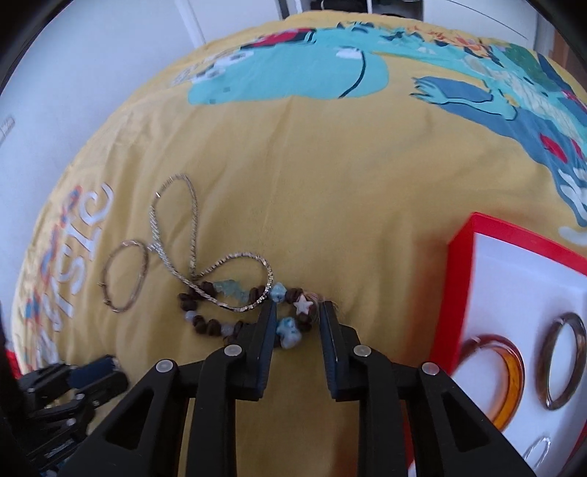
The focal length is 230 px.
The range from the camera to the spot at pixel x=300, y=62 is 25.5 centimetres.
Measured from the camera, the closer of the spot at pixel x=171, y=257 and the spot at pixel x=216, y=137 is the spot at pixel x=171, y=257.
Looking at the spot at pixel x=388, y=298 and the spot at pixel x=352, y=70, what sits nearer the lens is the spot at pixel x=388, y=298.
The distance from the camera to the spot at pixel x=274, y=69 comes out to 25.4 centimetres.
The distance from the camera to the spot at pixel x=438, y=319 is 10.0 centimetres.
